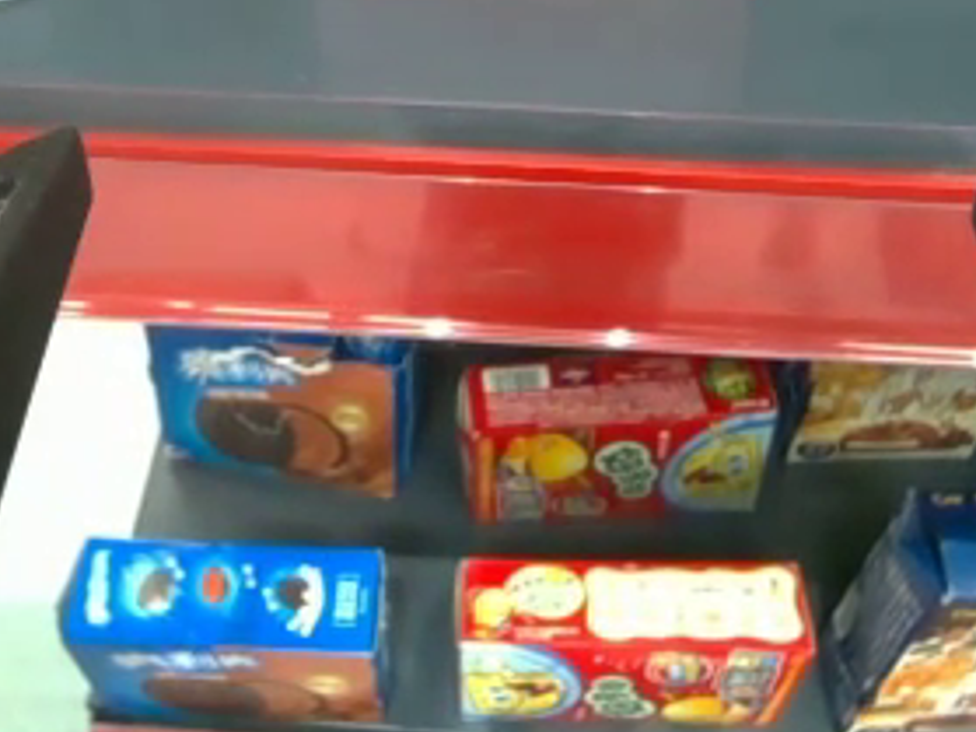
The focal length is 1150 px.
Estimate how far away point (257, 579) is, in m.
0.493
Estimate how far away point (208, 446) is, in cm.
61.4
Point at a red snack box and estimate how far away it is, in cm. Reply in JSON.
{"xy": [606, 639], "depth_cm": 47.5}
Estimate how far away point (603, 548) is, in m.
0.570
